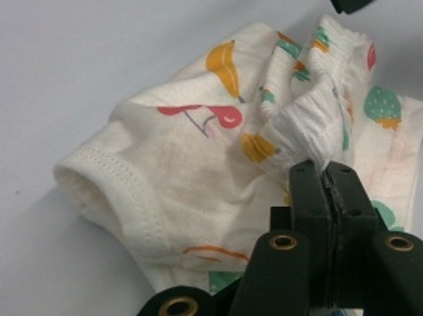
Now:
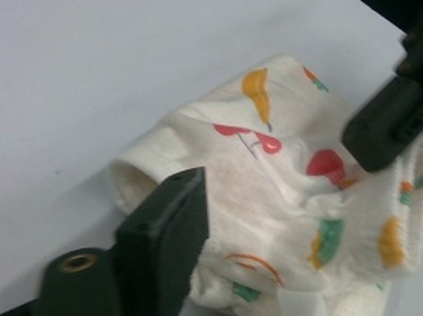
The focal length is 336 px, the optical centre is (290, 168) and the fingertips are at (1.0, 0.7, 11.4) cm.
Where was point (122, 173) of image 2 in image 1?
[72, 179]
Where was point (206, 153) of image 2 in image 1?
[146, 138]
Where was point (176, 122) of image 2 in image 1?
[122, 112]
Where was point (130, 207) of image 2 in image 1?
[93, 214]
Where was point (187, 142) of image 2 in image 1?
[132, 132]
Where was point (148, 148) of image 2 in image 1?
[88, 146]
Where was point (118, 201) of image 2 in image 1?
[81, 210]
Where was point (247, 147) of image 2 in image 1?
[196, 124]
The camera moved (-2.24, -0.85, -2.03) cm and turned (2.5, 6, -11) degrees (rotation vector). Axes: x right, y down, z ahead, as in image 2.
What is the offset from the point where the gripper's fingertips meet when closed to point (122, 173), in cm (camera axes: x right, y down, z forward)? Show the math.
Match in image 1: (72, 179)
Lens distortion: small
Corrected for the turn = (72, 179) rotated by (-2.5, -6, 11) degrees = (19, 146)
Parallax in x = 19 − 122 = -103 px
Pixels from centre = 19 − 290 = -271 px
Depth = (focal length × move right − pixels from centre × move ahead) / parallax = (336 × (-2.24) − (-271) × (-2.03)) / (-103) = (-752.64 − 550.13) / (-103) = -1302.77 / (-103) = 12.6 cm
Right of the camera = (x − centre x) × depth / focal length = (122 − 290) × 12.6 / 336 = -6.3 cm
Down from the camera = (y − centre y) × depth / focal length = (173 − 168) × 12.6 / 336 = 0.2 cm
From the fingertips = (right, down, depth) − fingertips = (-6.3, 0.2, 12.6) − (1.0, 0.7, 11.4) = (-7.3, -0.5, 1.2) cm
Between the fingers? no
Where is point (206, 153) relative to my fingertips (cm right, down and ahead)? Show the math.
Match in image 1: (146, 138)
Lens distortion: small
Corrected for the turn = (146, 138) rotated by (-2.5, -6, 11) degrees = (111, 120)
Parallax in x = 111 − 206 = -95 px
Pixels from centre = 111 − 290 = -179 px
Depth = (focal length × move right − pixels from centre × move ahead) / parallax = (336 × (-2.24) − (-179) × (-2.03)) / (-95) = (-752.64 − 363.37) / (-95) = -1116.01 / (-95) = 11.7 cm
Right of the camera = (x − centre x) × depth / focal length = (206 − 290) × 11.7 / 336 = -2.9 cm
Down from the camera = (y − centre y) × depth / focal length = (153 − 168) × 11.7 / 336 = -0.5 cm
From the fingertips = (right, down, depth) − fingertips = (-2.9, -0.5, 11.7) − (1.0, 0.7, 11.4) = (-3.9, -1.2, 0.3) cm
Between the fingers? maybe
